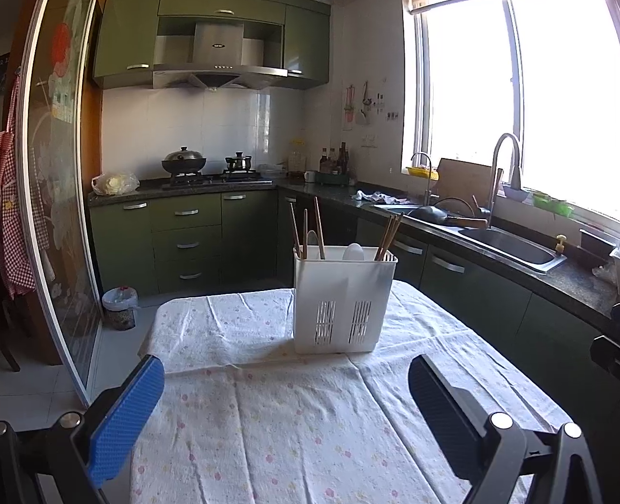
How far from the camera would you say the bin at 120,307 is? In m, please.
1.49 m
Next: the sink at 507,245 or the wok at 183,163, which is closer to the camera?
The sink
Along the camera's viewing axis, how much farther is the surface at 457,157 than the floral cloth at 312,443? In m, please.
1.20 m
How much distance separates the camera from the surface at 85,178? In m, please.
1.42 m
Does the gap between the lens and the white slotted utensil holder at 344,300 exceed 0.2 m?
Yes
Could you work out the distance between the surface at 172,33 and the bin at 120,307? In m, please.
2.09 m
